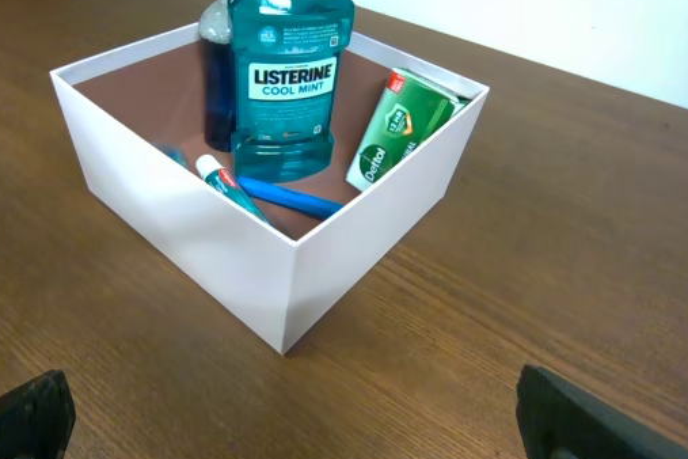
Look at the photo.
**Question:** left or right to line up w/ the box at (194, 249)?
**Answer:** The answer is left.

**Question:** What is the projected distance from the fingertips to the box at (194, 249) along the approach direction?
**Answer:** About 14.9 centimeters, forward only.

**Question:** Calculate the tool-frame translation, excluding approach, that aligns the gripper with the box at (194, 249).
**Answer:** The gripper should go 5.1 centimeters left and 3.9 centimeters down.

